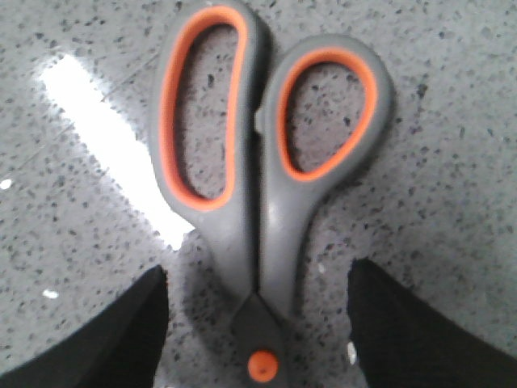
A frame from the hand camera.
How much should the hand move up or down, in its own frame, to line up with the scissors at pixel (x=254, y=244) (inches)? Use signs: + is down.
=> -0.3
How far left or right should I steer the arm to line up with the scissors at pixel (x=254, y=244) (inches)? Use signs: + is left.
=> 0.1
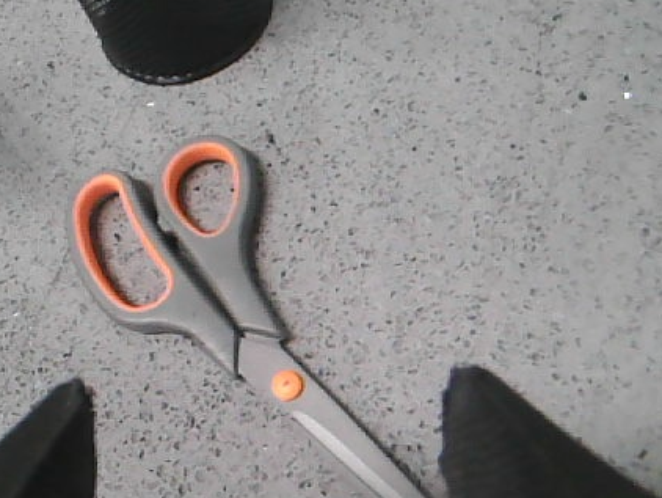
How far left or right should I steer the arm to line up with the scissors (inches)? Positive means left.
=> 0.8
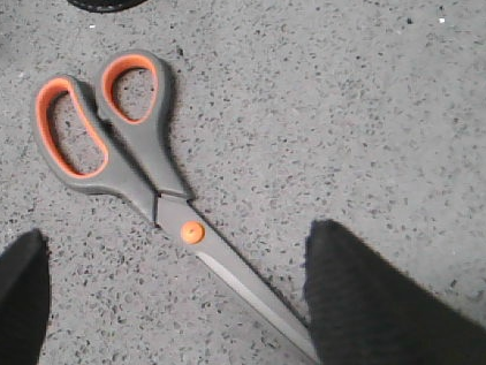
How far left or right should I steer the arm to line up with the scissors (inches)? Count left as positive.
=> 0.8
